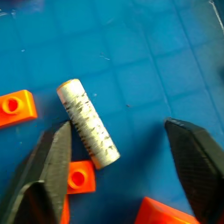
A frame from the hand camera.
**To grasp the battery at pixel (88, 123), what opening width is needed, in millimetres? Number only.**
13

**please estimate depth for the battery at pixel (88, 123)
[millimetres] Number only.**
94

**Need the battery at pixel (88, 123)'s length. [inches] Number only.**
1.9

